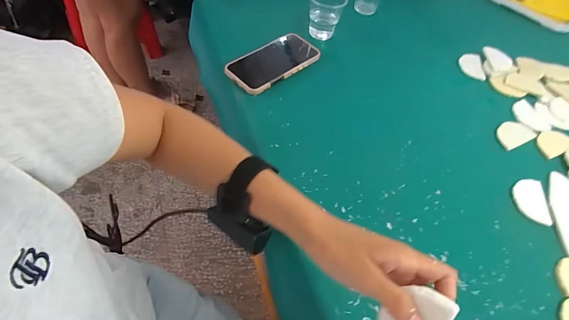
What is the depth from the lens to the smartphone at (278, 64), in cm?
57.0
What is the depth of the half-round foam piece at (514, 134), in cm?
54.0
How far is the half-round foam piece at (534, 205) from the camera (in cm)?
46.2
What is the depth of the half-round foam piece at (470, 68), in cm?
63.7
